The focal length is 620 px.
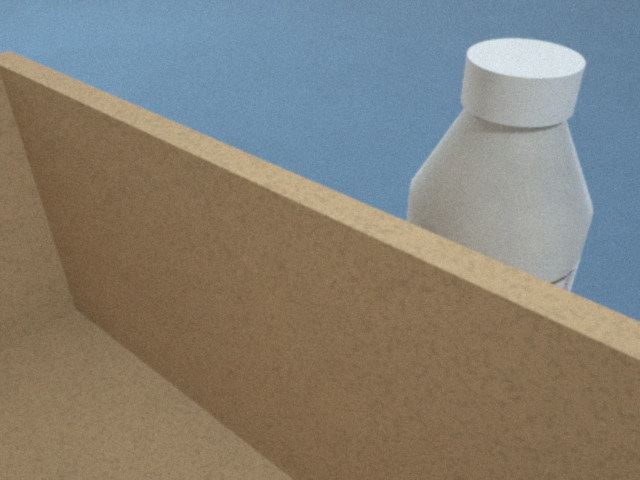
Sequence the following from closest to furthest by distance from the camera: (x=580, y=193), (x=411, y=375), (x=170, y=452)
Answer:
(x=411, y=375) → (x=580, y=193) → (x=170, y=452)

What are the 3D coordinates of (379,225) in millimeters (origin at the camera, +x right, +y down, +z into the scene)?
(13, -3, 135)

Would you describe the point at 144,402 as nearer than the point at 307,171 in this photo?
Yes

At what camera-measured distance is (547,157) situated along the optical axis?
0.163 meters

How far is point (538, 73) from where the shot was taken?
153mm

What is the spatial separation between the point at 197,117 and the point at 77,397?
0.267m

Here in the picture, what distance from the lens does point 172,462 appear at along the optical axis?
0.221 meters

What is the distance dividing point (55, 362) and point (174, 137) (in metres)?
0.140

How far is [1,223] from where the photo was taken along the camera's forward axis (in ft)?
0.798

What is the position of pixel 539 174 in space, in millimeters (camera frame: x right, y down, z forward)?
(58, -17, 163)

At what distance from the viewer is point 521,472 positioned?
13.5cm

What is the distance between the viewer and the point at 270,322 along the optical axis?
0.177 metres

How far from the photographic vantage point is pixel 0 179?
0.236 m

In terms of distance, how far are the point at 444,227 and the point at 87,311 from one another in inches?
7.03

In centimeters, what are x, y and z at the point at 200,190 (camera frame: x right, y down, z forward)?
(-3.3, -1.4, 16.9)

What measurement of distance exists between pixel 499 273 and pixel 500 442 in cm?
4.0

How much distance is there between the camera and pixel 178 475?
217 millimetres

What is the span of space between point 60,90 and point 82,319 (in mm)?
121

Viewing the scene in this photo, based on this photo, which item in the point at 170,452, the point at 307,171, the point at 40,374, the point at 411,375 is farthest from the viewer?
the point at 307,171

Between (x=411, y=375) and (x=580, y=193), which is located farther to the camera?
(x=580, y=193)

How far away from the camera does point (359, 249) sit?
0.137 m

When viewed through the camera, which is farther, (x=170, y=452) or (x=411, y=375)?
(x=170, y=452)

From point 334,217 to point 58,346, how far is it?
182 millimetres
